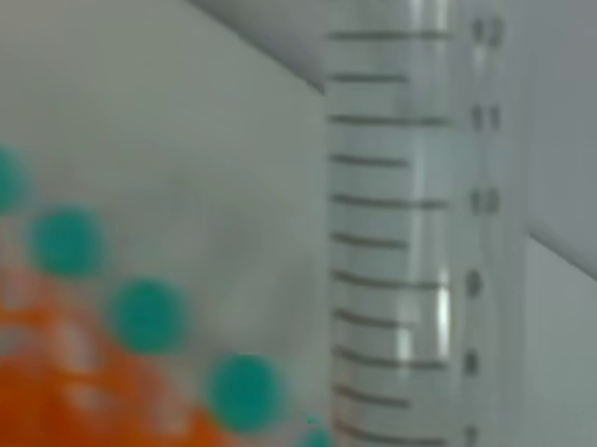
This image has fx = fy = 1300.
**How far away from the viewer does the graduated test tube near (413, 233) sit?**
about 3.9 inches

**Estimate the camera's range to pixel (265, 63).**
about 23.8 inches

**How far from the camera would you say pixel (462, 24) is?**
about 3.8 inches

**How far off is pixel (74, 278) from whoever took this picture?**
about 16.6 inches

